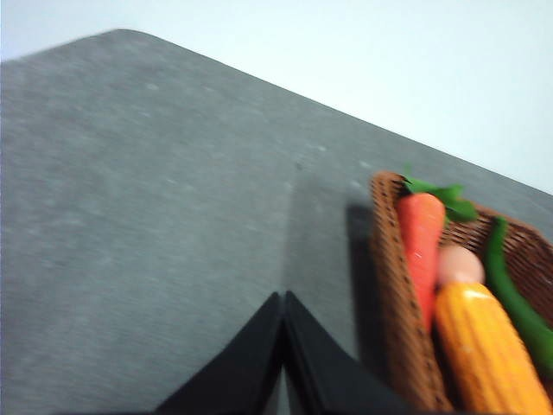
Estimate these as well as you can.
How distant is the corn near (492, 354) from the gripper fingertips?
189 mm
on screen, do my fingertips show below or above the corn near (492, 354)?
above
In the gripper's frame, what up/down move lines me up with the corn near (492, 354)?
101 mm down
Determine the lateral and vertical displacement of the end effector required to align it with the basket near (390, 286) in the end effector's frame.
71 mm right and 69 mm down
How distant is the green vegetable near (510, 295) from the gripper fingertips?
303 mm
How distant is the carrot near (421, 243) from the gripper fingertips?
236 mm
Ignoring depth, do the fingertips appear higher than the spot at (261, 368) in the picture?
yes
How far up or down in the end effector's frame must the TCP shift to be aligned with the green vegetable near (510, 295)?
123 mm down
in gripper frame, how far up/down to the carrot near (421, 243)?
72 mm down
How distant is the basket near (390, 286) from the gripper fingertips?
156 mm
